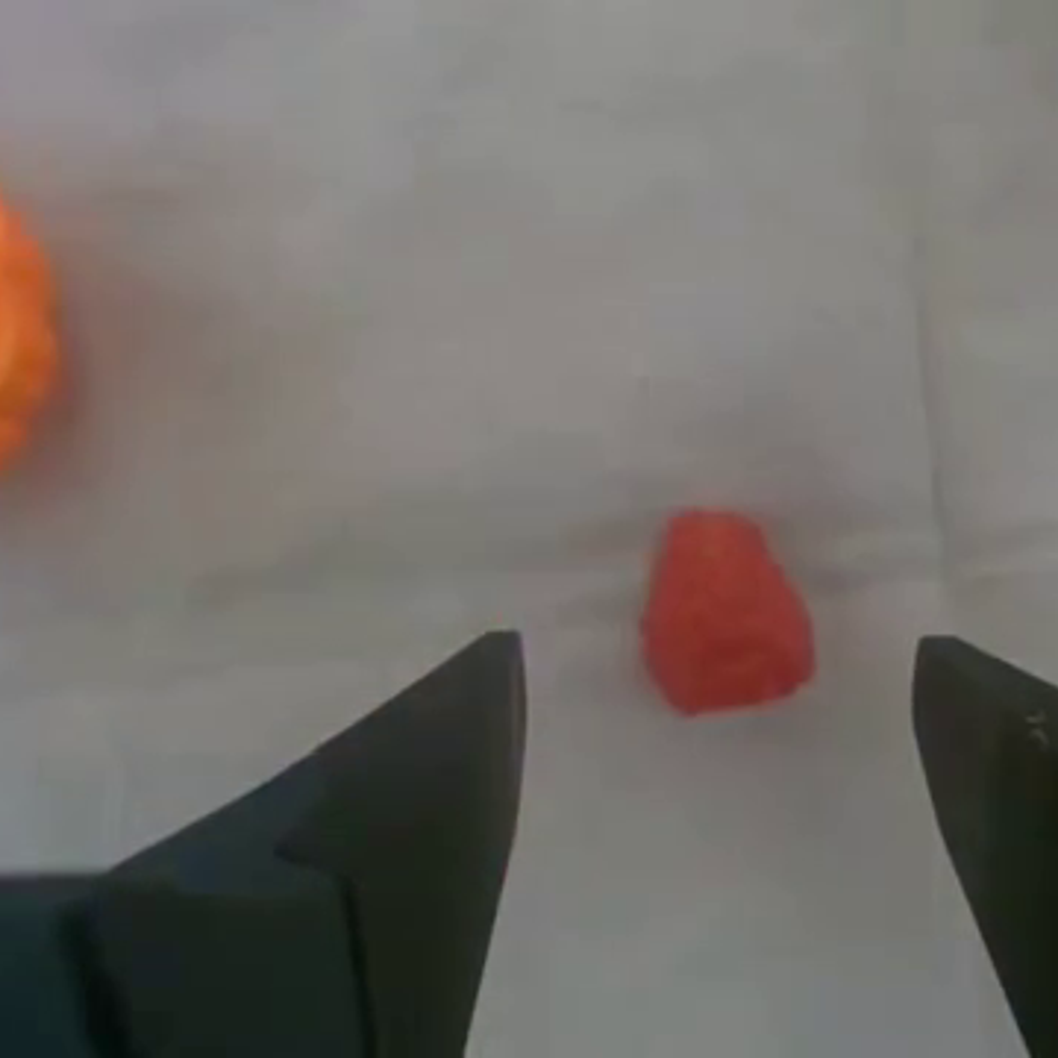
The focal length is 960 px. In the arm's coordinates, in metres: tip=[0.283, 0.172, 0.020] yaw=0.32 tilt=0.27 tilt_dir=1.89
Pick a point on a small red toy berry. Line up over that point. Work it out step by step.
Small red toy berry: pixel (727, 612)
Spot straight below the gripper: (728, 658)
Offset right in the image ≈ 0.000 m
Offset up in the image ≈ 0.006 m
Image right, in the arm's axes = (cos(yaw), sin(yaw)) = (cos(0.32), sin(0.32)) = (0.949, 0.315)
Image up, in the arm's axes = (-sin(yaw), cos(yaw)) = (-0.315, 0.949)
Move = offset right × image right + offset up × image up = 0.000 × (0.949, 0.315) + 0.006 × (-0.315, 0.949) = (-0.002, 0.006) m
New position = tip + move = (0.283, 0.172) + (-0.002, 0.006) = (0.281, 0.178) m
Length of the move = √((-0.002)² + 0.006²) = 0.006 m
Lined up before moving (within 0.02 m)? 0.006 < 0.02, so yes
